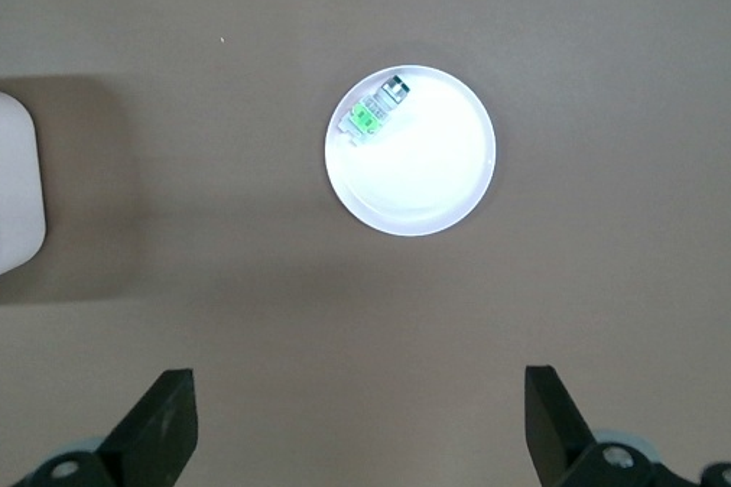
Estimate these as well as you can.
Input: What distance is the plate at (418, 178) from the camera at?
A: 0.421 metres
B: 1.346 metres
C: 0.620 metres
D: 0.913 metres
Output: C: 0.620 metres
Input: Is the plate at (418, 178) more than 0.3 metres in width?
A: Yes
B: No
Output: B: No
